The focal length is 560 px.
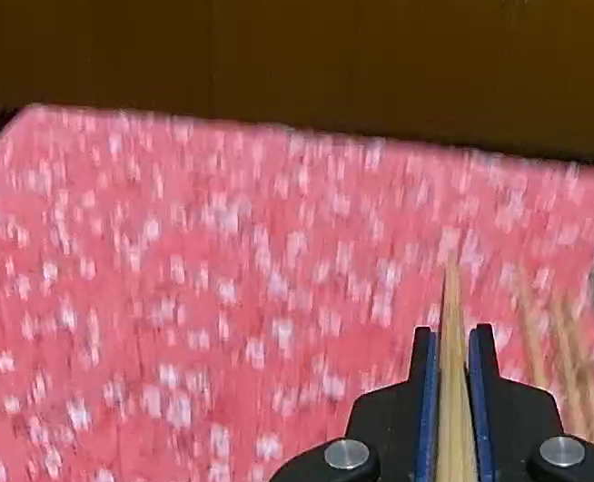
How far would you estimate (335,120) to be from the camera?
4.905ft

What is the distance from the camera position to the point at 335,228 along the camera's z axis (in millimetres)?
337

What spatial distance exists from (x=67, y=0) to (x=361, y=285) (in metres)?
1.44

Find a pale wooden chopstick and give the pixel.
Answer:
(453, 429)

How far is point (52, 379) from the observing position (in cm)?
25.5

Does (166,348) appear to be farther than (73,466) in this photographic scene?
Yes

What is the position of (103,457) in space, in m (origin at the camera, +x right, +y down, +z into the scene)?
(-0.090, 0.094, 0.226)

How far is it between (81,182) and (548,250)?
312mm

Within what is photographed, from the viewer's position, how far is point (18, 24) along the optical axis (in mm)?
1438

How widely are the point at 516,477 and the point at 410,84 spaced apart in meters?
1.41

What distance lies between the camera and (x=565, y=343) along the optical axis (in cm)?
26.5

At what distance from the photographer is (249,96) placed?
1487 mm

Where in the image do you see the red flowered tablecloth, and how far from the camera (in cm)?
(92, 339), 27.4 cm

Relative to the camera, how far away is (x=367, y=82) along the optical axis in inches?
55.29

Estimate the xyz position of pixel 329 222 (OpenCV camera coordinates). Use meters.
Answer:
(0.020, -0.011, 0.340)

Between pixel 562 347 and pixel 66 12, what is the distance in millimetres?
1546

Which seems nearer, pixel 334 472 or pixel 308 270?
pixel 334 472

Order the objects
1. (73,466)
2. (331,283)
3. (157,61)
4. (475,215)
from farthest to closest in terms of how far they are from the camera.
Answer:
(157,61), (475,215), (331,283), (73,466)

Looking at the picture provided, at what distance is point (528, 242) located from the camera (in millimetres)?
325
